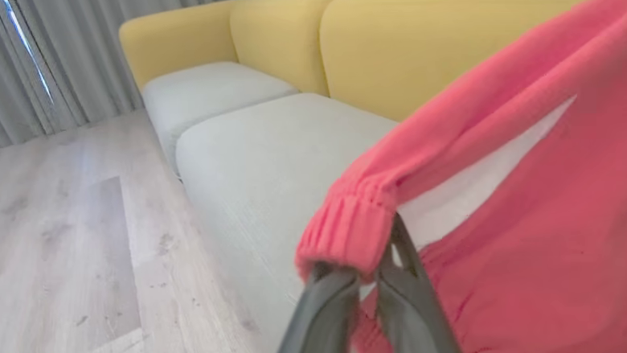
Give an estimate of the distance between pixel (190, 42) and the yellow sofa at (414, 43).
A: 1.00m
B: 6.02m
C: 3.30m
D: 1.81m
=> D
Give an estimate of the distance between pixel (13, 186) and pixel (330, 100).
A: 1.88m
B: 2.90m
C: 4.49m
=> A
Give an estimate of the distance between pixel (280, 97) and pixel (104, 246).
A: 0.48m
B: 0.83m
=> B
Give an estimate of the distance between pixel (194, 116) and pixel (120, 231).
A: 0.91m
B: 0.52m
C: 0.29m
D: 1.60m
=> B
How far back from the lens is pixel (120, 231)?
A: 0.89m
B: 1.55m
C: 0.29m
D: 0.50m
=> B
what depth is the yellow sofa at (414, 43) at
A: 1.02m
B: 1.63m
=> A
